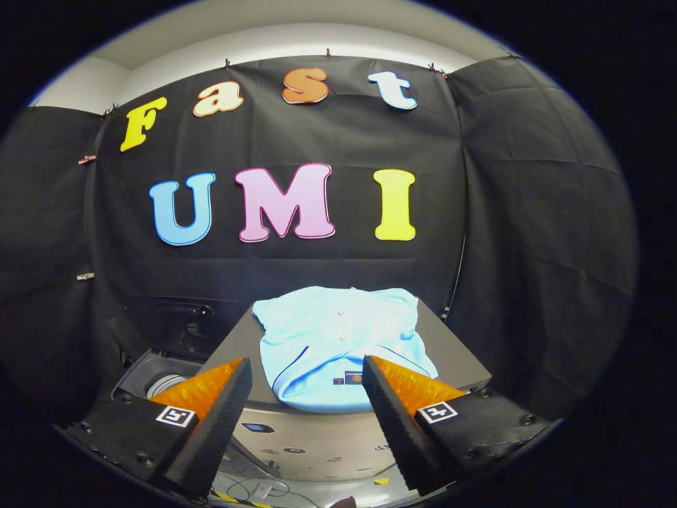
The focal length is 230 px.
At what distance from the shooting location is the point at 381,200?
0.826m

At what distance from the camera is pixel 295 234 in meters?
0.821

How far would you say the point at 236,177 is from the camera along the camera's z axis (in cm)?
75.8

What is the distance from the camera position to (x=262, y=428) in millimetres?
165

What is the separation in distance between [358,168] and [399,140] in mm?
232

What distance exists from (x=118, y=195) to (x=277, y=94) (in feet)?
2.963

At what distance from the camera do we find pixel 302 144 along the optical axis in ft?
2.506

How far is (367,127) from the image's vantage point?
770 millimetres

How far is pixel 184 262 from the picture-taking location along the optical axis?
0.782 meters

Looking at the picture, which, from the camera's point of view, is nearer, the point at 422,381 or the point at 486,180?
the point at 422,381

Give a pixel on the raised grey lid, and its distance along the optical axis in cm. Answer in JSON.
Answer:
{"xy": [450, 346], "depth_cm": 26.6}

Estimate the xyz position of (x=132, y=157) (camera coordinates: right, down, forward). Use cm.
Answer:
(-94.4, -55.5, 66.3)

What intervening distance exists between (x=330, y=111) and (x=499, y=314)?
43.08 inches

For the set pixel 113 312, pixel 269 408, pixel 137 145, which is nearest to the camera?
pixel 269 408

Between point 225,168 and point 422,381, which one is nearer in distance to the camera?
point 422,381

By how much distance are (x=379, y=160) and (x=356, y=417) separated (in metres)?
0.869

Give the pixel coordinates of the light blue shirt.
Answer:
(337, 339)

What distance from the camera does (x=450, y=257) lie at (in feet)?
2.930

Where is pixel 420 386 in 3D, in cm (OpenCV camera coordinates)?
(4.5, 7.6, 9.5)
